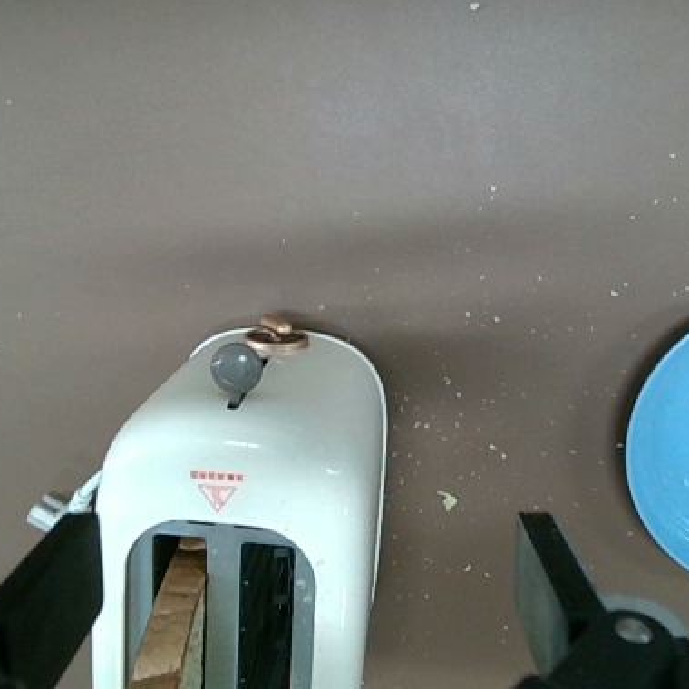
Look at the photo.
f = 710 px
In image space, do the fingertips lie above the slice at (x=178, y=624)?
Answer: Yes.
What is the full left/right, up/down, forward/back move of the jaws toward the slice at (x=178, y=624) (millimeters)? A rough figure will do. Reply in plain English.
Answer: 66 mm left, 104 mm down and 124 mm forward in the hand's frame.
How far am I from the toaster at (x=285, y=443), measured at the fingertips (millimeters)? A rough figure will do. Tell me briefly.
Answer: Distance is 152 mm.
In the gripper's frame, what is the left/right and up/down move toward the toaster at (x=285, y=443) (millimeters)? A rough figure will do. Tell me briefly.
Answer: Go 21 mm left and 32 mm down.
